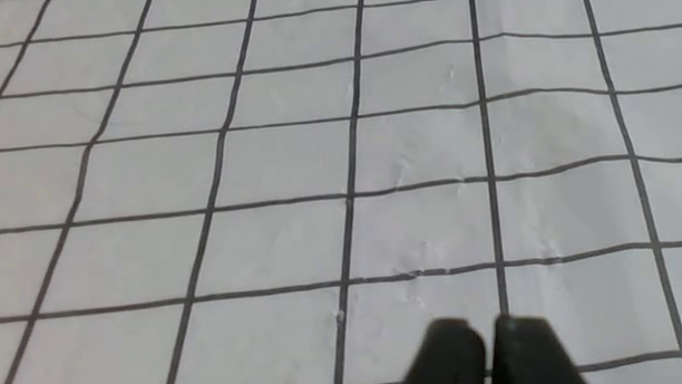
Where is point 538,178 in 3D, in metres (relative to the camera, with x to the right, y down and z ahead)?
(0.064, -0.004, 0.323)

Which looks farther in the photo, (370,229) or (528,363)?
(370,229)

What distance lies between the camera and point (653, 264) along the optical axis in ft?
0.941

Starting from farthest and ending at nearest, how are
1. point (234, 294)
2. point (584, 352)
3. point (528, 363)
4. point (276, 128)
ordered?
point (276, 128) > point (234, 294) > point (584, 352) > point (528, 363)

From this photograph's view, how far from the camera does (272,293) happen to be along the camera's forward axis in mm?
308

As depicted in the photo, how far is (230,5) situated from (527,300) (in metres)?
0.211

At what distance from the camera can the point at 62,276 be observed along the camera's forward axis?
331 mm

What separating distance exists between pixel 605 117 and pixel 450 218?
2.71 inches

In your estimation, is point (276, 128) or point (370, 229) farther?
point (276, 128)

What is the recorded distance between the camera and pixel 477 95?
0.360 meters

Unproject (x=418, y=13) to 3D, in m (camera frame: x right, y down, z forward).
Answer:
(0.031, -0.072, 0.406)

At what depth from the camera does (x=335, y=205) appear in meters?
0.331

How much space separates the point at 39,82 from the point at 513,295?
0.728ft

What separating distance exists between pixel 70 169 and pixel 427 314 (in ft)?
0.490

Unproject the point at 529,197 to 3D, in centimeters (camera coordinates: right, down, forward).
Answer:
(6.0, 0.2, 31.6)

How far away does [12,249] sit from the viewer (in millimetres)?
344

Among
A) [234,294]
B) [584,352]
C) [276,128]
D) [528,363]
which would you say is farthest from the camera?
[276,128]

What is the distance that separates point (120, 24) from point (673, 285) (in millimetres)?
264

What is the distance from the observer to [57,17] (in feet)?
1.477

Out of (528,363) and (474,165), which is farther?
(474,165)

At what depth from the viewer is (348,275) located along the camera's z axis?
1.009 feet

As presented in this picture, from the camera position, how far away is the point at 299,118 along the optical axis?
0.369 m

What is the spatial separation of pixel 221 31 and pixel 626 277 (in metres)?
0.210
